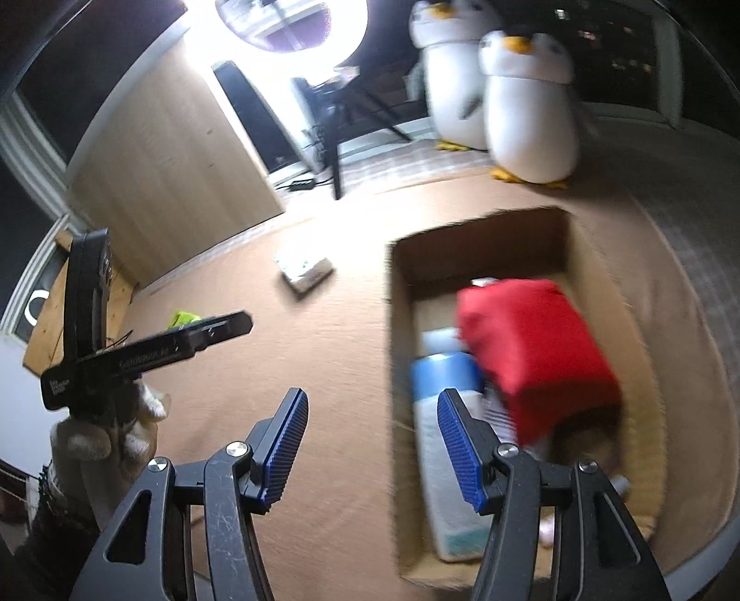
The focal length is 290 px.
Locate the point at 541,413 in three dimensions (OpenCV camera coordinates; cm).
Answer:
(10.0, 5.4, 14.0)

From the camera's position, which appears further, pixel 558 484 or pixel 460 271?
pixel 460 271

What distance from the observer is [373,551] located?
0.17 meters

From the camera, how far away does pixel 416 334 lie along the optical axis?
9.90 inches

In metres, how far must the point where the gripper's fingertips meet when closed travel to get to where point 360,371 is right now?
0.13

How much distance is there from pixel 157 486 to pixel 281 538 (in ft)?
0.72

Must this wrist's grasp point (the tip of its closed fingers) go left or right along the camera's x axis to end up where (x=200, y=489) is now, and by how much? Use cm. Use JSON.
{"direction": "left", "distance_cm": 5.0}

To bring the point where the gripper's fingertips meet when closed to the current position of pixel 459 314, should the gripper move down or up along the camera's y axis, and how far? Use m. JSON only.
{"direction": "up", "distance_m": 0.041}

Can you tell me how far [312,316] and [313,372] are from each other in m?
0.07

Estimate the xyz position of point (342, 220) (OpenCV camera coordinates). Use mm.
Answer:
(-41, -143, 389)

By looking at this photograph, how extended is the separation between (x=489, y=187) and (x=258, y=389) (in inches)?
14.73

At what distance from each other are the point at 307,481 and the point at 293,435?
0.17m

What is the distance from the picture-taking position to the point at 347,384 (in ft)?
0.85

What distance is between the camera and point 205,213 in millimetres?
474

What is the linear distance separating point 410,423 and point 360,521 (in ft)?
0.33

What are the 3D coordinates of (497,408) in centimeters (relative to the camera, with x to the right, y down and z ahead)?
(8.6, 6.0, 17.5)

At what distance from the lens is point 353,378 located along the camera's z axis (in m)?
0.26

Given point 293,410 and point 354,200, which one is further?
point 354,200

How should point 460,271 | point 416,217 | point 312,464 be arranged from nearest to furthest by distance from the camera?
point 312,464, point 460,271, point 416,217

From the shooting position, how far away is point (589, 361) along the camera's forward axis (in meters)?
0.14

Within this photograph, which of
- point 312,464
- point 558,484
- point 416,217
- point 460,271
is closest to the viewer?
point 558,484

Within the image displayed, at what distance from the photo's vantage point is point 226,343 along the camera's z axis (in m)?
0.36

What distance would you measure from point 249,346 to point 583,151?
1.875 feet

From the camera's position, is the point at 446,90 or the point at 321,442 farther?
the point at 446,90

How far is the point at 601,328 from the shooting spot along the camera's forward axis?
0.554 feet

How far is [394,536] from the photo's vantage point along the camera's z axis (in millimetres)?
125

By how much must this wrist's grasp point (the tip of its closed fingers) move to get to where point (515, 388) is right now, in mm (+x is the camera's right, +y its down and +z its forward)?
(79, 1, 12)
